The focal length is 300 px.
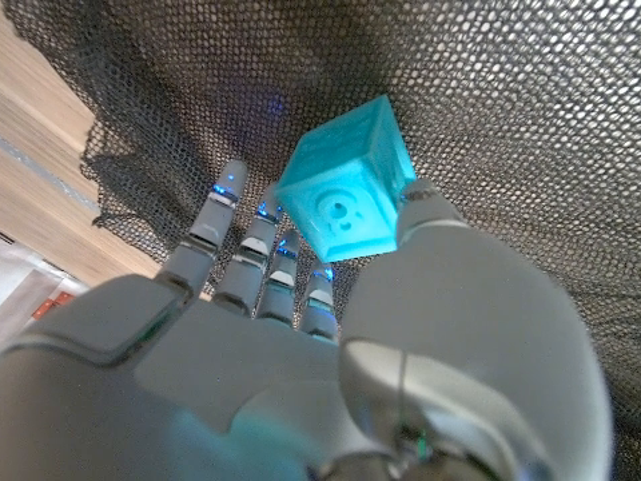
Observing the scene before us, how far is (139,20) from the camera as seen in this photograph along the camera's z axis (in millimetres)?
161

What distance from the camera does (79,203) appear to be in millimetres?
308

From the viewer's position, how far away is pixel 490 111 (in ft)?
0.510

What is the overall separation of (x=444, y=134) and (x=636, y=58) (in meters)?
0.069

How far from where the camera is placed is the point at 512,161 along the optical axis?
0.553 ft

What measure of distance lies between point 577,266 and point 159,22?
0.280 metres

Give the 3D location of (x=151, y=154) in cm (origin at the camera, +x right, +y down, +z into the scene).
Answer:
(-12.9, -6.1, 21.6)

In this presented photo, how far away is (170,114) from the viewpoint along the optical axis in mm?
195

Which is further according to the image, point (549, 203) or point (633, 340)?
point (633, 340)

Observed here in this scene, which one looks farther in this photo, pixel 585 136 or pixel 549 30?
pixel 585 136

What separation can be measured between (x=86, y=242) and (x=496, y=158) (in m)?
0.454

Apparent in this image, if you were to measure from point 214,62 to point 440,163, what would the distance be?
0.139 meters

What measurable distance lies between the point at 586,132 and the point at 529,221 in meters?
0.050

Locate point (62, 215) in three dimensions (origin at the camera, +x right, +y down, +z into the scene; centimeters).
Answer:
(-32.1, -2.8, 33.8)

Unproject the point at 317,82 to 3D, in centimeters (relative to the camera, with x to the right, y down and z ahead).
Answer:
(-0.3, -7.8, 16.3)

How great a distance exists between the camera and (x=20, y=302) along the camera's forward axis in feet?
1.360

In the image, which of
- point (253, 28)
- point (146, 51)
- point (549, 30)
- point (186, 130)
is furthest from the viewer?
point (186, 130)

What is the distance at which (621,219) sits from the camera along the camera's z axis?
176mm

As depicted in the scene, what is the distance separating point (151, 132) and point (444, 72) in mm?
186

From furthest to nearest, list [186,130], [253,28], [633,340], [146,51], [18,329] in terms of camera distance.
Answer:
[18,329] > [633,340] > [186,130] > [146,51] > [253,28]

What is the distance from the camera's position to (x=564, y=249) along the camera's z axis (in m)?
0.195

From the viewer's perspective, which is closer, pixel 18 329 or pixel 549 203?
pixel 549 203

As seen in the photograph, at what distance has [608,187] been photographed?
167 mm
